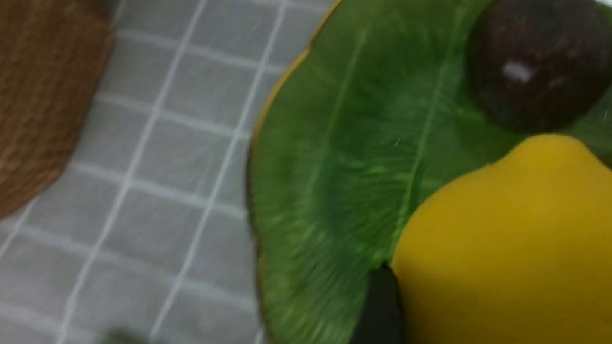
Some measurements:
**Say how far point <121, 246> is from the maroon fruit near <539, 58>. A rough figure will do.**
0.22m

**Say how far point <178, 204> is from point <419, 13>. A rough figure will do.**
0.16m

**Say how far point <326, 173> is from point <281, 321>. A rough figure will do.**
0.08m

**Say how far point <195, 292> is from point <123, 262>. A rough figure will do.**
0.04m

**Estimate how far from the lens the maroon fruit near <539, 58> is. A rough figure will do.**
0.23m

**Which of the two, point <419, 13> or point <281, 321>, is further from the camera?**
Point <419, 13>

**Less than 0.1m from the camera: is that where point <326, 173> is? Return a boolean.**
False

